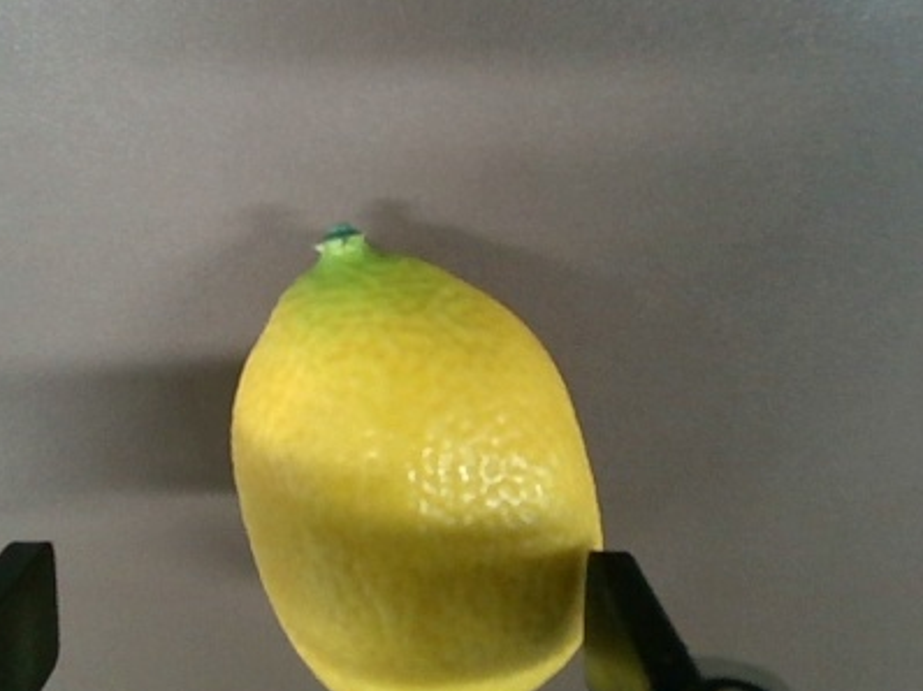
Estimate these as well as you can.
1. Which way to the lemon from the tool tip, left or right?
Right
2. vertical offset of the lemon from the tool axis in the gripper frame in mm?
Up: 34 mm
